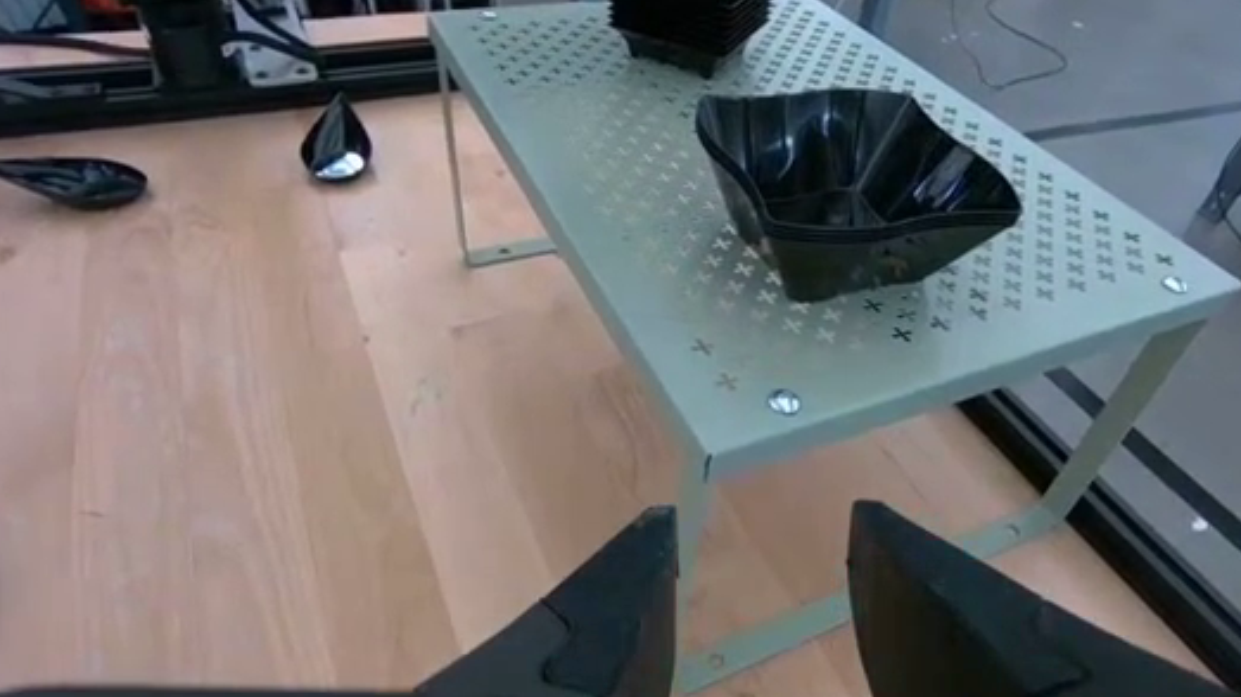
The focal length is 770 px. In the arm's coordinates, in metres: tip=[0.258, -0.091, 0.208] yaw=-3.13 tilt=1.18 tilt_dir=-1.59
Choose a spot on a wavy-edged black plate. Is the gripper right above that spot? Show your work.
Wavy-edged black plate: pixel (855, 186)
Where the gripper would land: below the picture
Gap right in the picture ~ 0.059 m
Gap up in the picture ~ 0.204 m
Picture right, in the arm's axes = (cos(yaw), sin(yaw)) = (cos(-3.13), sin(-3.13)) = (-1.000, -0.012)
Picture up, in the arm's axes = (-sin(yaw), cos(yaw)) = (0.012, -1.000)
Move = gap right * picture right + gap up * picture up = 0.059 * (-1.000, -0.012) + 0.204 * (0.012, -1.000) = (-0.057, -0.205) m
Target = tip + move = (0.258, -0.091) + (-0.057, -0.205) = (0.201, -0.296) m
Length of the move = sqrt((-0.057)**2 + (-0.205)**2) = 0.213 m
Lined up (within 0.02 m)? 0.213 >= 0.02, so no
